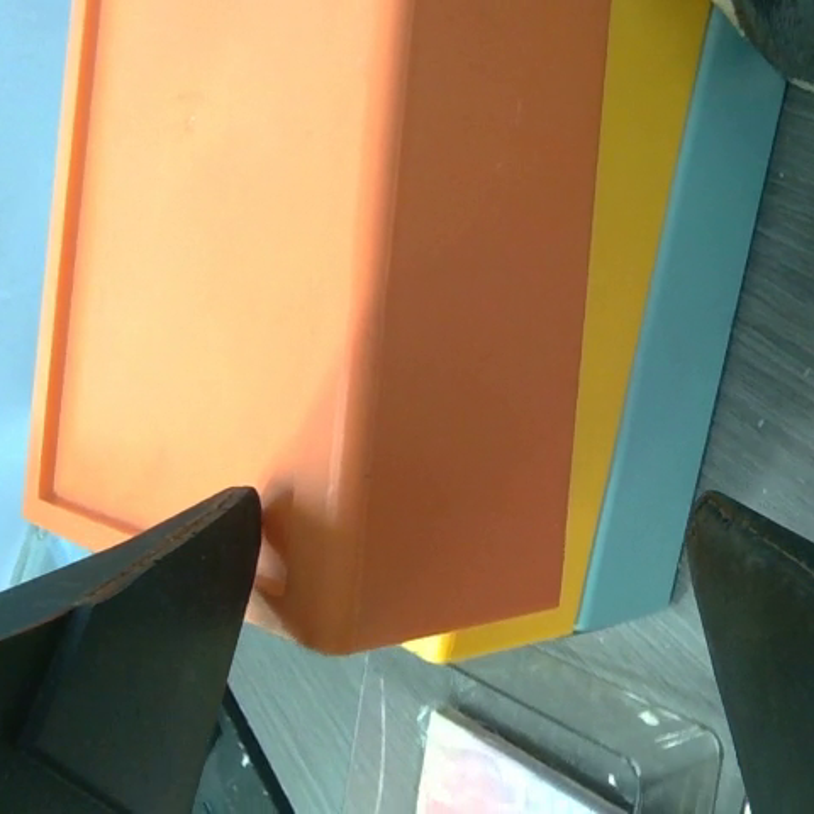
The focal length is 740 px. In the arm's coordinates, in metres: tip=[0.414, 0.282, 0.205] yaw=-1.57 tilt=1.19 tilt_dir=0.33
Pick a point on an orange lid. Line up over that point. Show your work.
Orange lid: pixel (314, 301)
Going straight down, the gripper lands at: (771, 532)
Offset right in the image ≈ -0.021 m
Offset up in the image ≈ 0.042 m
Image right, in the arm's axes = (cos(yaw), sin(yaw)) = (cos(-1.57), sin(-1.57)) = (0.001, -1.000)
Image up, in the arm's axes = (-sin(yaw), cos(yaw)) = (1.000, 0.001)
Move = offset right × image right + offset up × image up = -0.021 × (0.001, -1.000) + 0.042 × (1.000, 0.001) = (0.042, 0.021) m
Goal = tip + move = (0.414, 0.282) + (0.042, 0.021) = (0.456, 0.303) m
Length of the move = √(0.042² + 0.021²) = 0.047 m
Lined up before the move (within 0.02 m)? 0.047 ≥ 0.02, so no
